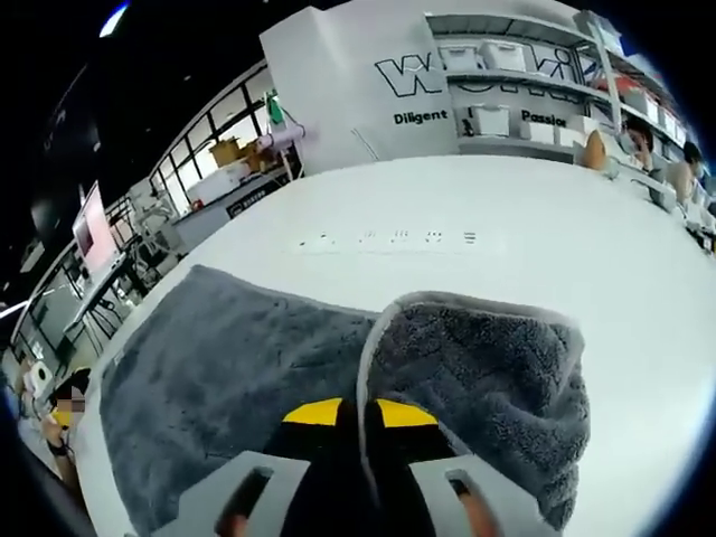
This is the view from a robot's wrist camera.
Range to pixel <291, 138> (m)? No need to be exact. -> The camera is 1.79 m from pixel <291, 138>.
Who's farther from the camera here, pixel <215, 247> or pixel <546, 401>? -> Pixel <215, 247> is farther.
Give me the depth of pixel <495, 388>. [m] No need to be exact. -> About 0.12 m from the camera.
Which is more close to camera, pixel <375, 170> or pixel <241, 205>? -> Pretty sure it's pixel <375, 170>.
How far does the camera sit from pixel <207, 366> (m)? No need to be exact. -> Somewhere near 0.18 m.
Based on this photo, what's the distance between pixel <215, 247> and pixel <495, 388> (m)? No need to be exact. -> Straight line: 0.61 m.
